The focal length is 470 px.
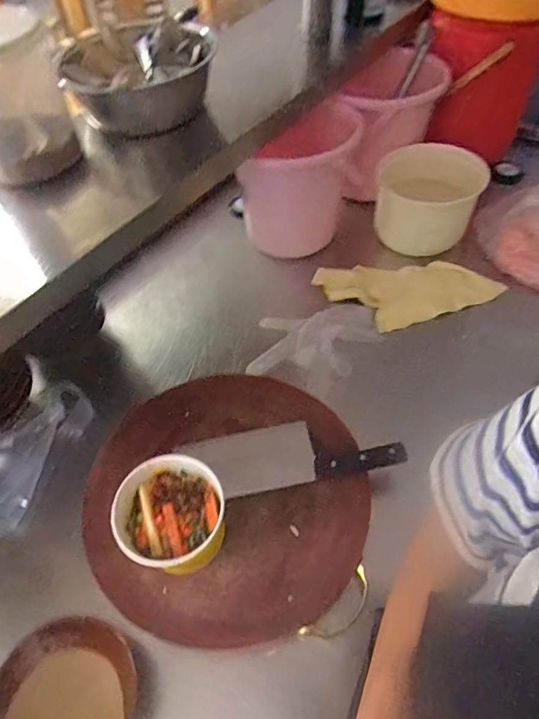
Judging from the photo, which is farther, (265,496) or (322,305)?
(322,305)

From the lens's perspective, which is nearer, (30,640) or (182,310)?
(30,640)

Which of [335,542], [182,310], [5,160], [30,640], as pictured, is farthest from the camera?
[182,310]

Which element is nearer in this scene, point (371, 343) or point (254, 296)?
point (371, 343)

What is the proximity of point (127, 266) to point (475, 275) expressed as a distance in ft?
2.25

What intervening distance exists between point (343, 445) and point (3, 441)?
1.751 feet

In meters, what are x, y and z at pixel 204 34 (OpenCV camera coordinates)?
(-0.098, -0.476, 0.736)

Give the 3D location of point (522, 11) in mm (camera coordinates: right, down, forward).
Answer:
(513, -702, 1041)

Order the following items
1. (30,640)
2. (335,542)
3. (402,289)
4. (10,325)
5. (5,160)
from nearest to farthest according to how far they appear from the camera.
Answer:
(30,640)
(335,542)
(5,160)
(10,325)
(402,289)

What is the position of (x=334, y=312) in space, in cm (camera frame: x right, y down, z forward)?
(11.5, -8.1, 85.5)

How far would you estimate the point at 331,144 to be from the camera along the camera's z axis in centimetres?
100.8

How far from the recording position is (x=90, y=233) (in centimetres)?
75.1

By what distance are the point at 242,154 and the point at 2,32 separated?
0.36 metres

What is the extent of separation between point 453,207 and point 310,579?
81.8cm

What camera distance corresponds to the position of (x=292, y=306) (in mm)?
1047

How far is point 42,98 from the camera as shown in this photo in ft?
2.28

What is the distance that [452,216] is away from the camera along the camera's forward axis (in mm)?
1069

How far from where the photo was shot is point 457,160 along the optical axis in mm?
1030

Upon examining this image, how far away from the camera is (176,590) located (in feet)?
1.81

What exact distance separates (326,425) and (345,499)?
4.93 inches

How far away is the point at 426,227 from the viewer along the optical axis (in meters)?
1.12

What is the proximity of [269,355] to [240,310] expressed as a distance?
0.792 feet

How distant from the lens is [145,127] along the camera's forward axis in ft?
2.45
